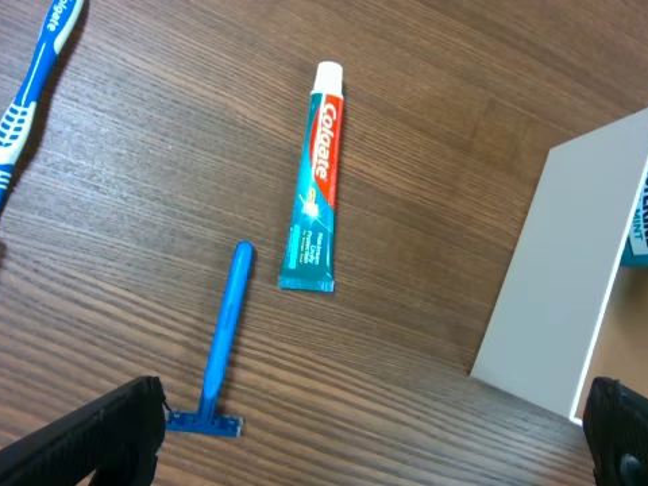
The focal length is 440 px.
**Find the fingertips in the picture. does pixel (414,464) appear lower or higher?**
lower

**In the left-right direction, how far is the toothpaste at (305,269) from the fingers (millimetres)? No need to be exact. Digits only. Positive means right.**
-43

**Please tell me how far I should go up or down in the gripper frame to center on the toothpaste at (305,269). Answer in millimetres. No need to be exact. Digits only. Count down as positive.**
60

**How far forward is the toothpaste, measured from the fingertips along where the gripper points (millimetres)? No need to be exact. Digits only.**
165

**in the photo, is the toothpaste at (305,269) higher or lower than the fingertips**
higher

